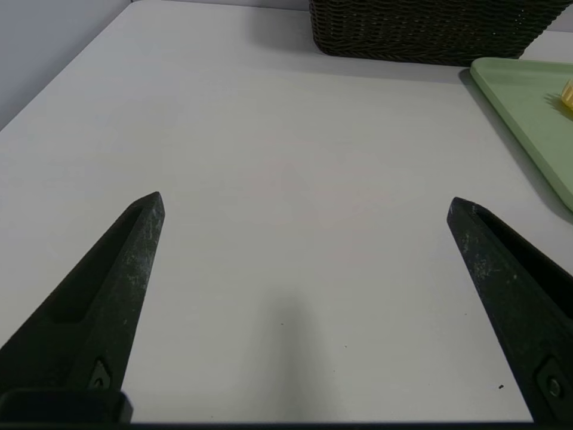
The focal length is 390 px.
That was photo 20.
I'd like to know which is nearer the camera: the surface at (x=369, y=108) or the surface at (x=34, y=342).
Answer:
surface at (x=34, y=342)
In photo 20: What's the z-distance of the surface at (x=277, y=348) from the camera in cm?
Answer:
18.5
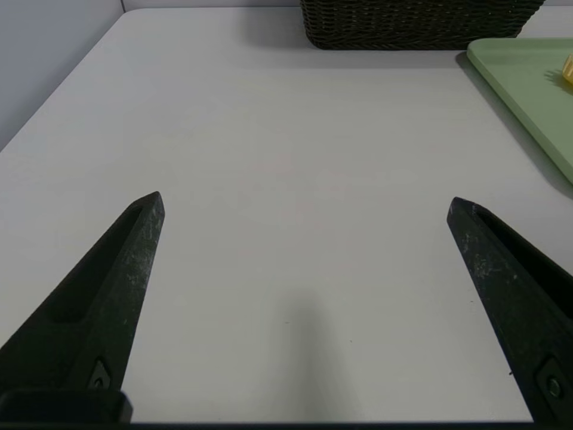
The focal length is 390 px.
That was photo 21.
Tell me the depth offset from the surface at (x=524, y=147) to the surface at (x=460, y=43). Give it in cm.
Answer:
13.2
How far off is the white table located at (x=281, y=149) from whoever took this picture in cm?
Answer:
30.3
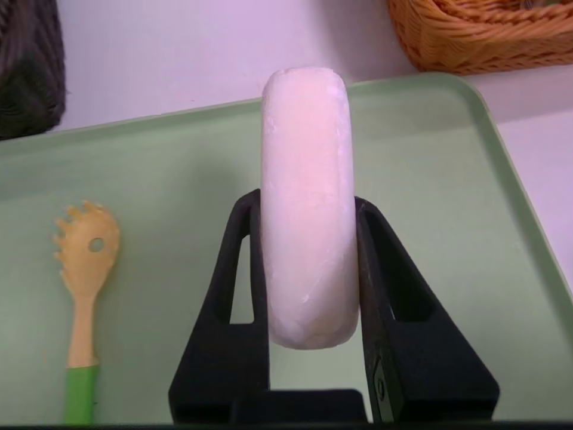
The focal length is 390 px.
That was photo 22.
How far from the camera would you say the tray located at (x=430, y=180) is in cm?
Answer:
27.5
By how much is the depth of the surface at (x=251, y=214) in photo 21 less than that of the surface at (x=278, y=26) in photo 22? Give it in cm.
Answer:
7.8
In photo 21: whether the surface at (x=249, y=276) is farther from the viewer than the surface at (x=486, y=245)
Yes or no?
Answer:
Yes.
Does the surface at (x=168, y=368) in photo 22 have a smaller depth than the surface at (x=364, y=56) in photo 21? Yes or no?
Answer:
Yes.
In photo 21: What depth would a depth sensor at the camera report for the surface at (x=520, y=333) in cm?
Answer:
8.9
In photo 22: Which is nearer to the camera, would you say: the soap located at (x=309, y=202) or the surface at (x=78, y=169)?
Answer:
soap located at (x=309, y=202)
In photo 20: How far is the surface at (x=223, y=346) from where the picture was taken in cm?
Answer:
18.3
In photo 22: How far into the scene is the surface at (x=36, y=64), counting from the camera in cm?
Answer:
23.2
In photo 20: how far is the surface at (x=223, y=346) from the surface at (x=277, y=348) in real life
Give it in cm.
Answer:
2.6
